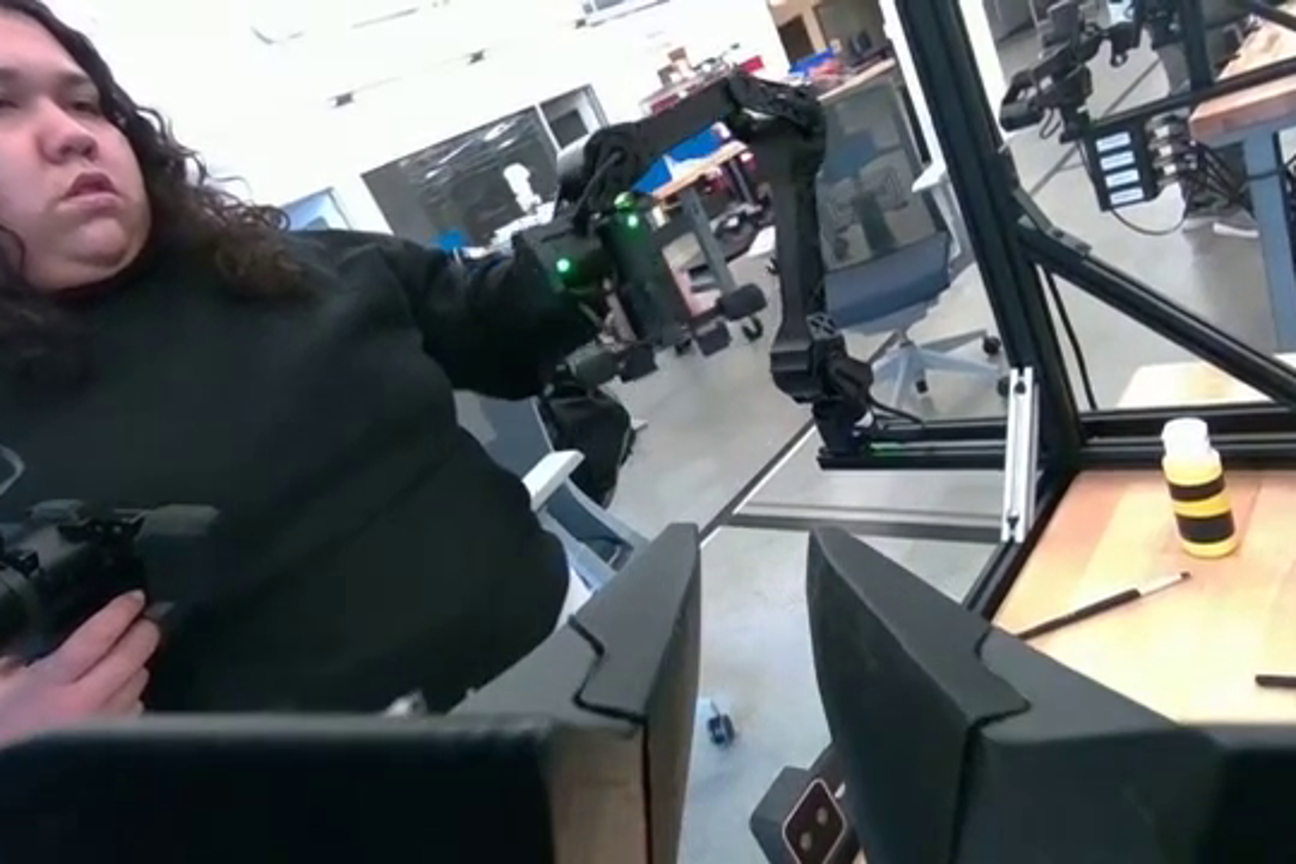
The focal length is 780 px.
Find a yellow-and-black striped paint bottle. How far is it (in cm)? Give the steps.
Location: (1189, 464)
Edge pixels: (1180, 418), (1214, 556)
Apparent span = sqrt((1214 - 1180)^2 + (556 - 418)^2) = 142 px
True span ≈ 10.3 cm
Distance from the camera = focal length * true span / apparent span = 780 * 10.3 / 142 = 56.6 cm
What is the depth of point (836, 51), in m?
4.969
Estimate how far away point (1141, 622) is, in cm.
52.5
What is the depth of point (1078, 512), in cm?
65.4
